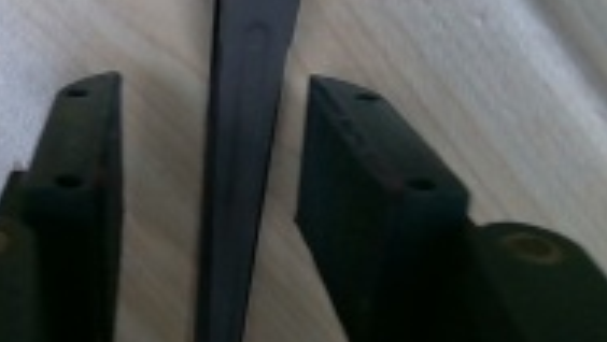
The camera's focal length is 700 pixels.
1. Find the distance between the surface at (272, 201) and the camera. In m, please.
Approximately 0.118 meters.
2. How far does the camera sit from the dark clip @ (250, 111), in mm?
About 107 millimeters.
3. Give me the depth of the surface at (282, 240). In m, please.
That's 0.120 meters.
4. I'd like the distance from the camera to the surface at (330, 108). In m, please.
I'd estimate 0.096 meters.
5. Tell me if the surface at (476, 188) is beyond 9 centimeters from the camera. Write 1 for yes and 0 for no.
1
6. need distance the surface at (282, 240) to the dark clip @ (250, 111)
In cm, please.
About 2.5 centimeters.
